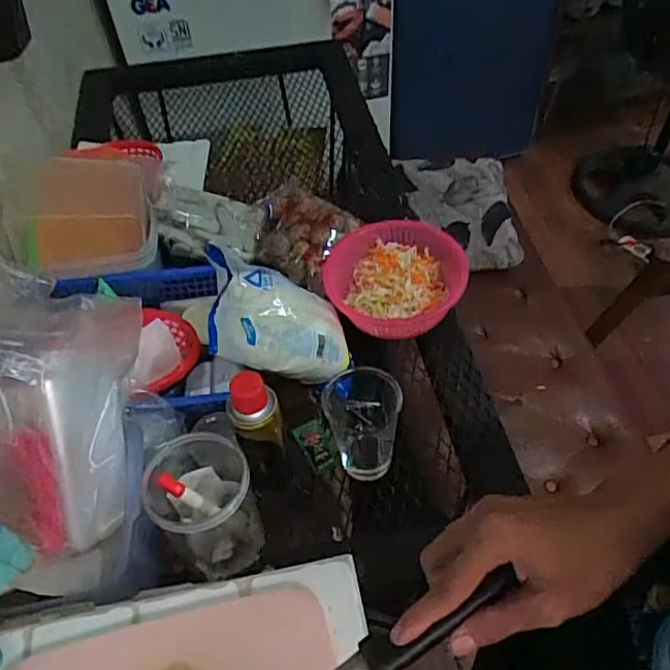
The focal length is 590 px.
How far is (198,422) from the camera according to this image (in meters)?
0.687

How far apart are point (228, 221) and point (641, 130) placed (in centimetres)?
187.2

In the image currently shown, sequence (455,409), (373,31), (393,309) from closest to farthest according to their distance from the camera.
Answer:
(455,409)
(393,309)
(373,31)

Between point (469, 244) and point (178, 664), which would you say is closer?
point (178, 664)

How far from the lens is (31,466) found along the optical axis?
1.626ft

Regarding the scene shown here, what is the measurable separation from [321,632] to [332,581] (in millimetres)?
35

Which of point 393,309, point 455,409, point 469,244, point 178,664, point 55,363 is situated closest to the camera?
point 178,664

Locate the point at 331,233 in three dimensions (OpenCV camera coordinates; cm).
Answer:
(-0.5, -14.9, 86.6)

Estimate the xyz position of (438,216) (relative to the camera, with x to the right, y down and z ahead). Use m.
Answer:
(0.232, -0.267, 1.322)

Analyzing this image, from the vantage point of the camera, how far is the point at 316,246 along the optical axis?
34.06 inches

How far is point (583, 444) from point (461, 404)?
47.5 cm

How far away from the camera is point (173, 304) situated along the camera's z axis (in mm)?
830

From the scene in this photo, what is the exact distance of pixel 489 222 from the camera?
4.381ft

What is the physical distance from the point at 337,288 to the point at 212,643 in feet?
1.791

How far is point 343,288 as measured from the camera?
0.874m

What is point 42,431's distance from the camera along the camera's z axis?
502 mm

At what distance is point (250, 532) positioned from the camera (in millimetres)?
625

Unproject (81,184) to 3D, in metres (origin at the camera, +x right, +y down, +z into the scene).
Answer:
(-0.336, -0.200, 0.780)

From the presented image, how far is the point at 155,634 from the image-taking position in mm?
431

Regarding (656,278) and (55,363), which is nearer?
(55,363)

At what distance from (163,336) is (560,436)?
2.433 ft

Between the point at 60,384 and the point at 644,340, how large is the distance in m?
1.641

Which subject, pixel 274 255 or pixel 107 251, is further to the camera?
pixel 274 255
